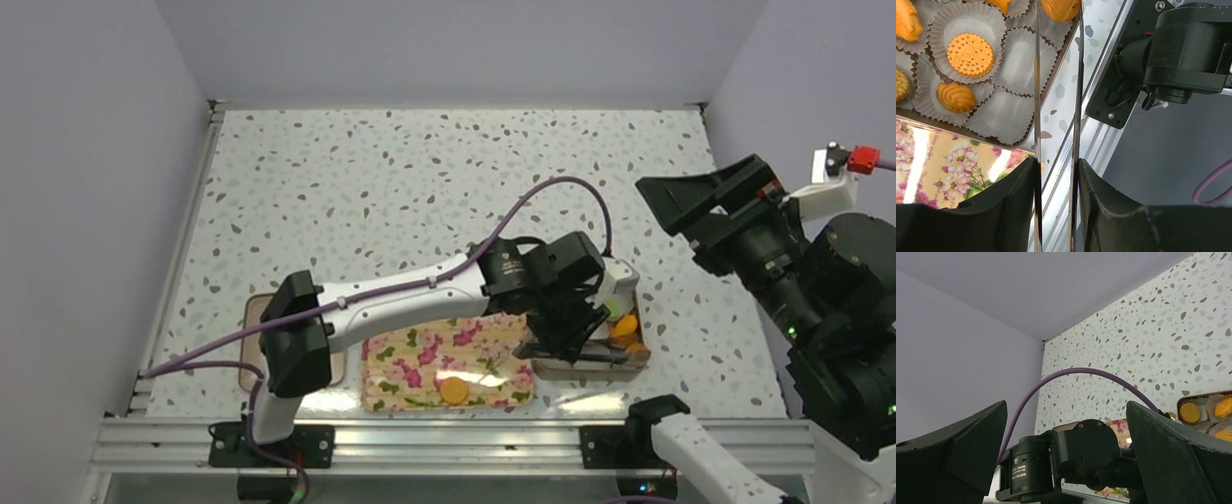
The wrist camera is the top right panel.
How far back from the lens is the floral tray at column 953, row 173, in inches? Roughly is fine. 10 in
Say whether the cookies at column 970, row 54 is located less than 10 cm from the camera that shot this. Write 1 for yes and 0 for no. 0
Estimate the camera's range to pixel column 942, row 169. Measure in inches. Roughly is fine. 10 in
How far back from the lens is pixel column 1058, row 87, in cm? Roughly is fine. 29 cm
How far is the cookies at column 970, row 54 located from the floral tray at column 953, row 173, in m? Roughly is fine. 0.15 m
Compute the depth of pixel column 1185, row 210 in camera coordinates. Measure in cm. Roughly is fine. 3 cm
